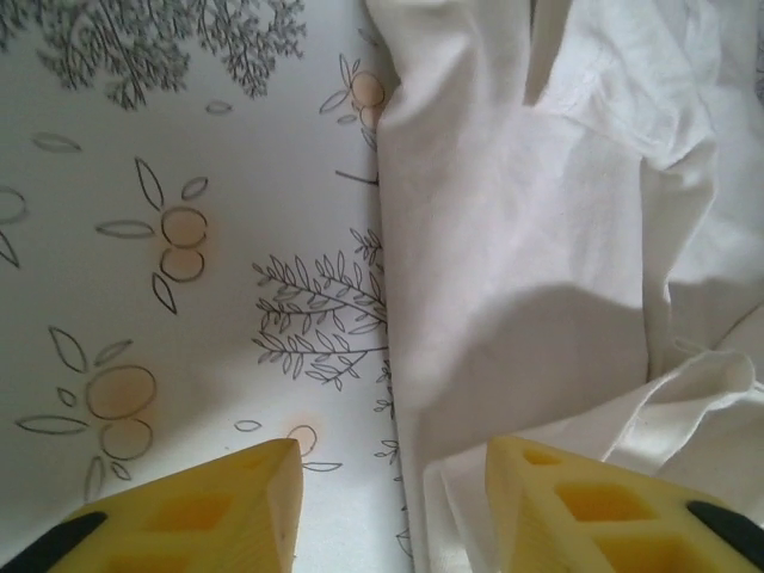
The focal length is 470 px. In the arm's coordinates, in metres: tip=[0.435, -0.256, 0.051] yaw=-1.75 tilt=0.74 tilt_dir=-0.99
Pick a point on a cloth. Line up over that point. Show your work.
Cloth: pixel (571, 146)
Where the gripper would land: (326, 423)
Error right in the image ≈ 0.092 m
Error up in the image ≈ 0.086 m
Image right, in the arm's axes = (cos(yaw), sin(yaw)) = (cos(-1.75), sin(-1.75)) = (-0.178, -0.984)
Image up, in the arm's axes = (-sin(yaw), cos(yaw)) = (0.984, -0.178)
Move = error right * image right + error up * image up = 0.092 * (-0.178, -0.984) + 0.086 * (0.984, -0.178) = (0.068, -0.106) m
Target = tip + move = (0.435, -0.256) + (0.068, -0.106) = (0.503, -0.362) m
Length of the move = sqrt(0.068^2 + (-0.106)^2) = 0.126 m
Already lined up (within 0.02 m)? 0.126 >= 0.02, so no
